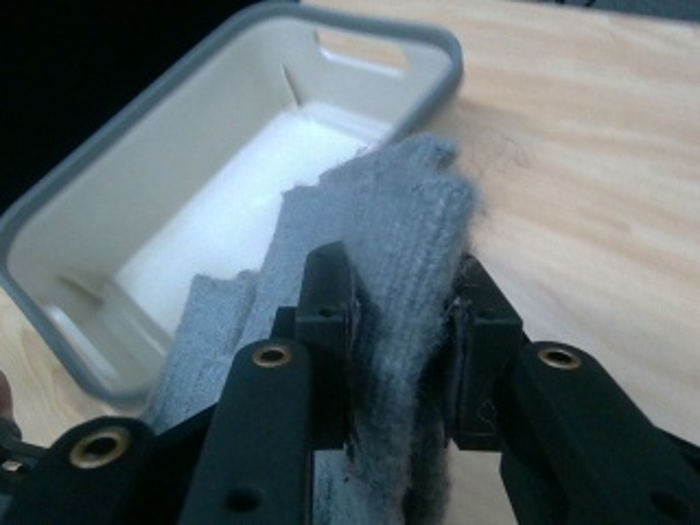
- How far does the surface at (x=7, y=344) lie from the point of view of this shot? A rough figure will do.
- 14 inches
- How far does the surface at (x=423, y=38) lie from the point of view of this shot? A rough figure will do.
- 11 inches
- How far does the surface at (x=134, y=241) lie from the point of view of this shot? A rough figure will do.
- 14 inches
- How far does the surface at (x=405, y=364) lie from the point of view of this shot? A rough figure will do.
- 3 inches
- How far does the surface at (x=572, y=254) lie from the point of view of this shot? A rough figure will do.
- 11 inches
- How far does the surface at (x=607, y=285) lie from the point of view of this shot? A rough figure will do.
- 10 inches
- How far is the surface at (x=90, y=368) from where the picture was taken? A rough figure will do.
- 9 inches
